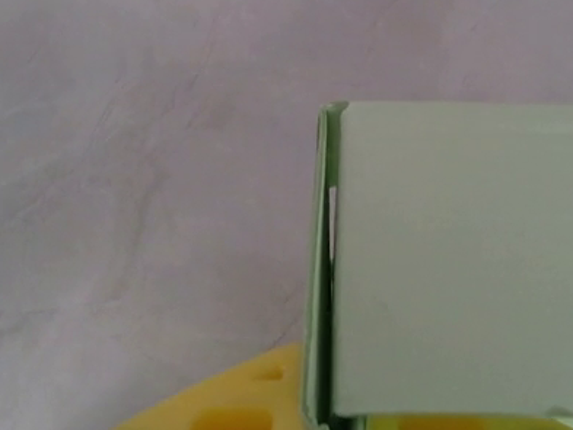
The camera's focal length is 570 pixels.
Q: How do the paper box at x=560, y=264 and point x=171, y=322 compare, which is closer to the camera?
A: the paper box at x=560, y=264
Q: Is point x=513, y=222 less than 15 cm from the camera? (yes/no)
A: yes
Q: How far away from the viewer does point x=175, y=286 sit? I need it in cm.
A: about 18 cm
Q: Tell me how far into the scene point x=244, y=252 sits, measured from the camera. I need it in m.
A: about 0.19 m
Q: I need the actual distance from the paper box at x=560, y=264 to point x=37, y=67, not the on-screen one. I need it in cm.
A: about 17 cm
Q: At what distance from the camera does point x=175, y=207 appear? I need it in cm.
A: about 18 cm
